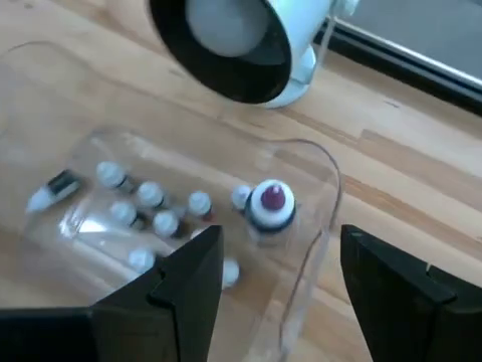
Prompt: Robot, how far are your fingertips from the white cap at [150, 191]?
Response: 18.1 cm.

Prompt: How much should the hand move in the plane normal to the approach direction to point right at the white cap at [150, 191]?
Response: Left 9.5 cm, then down 4.4 cm.

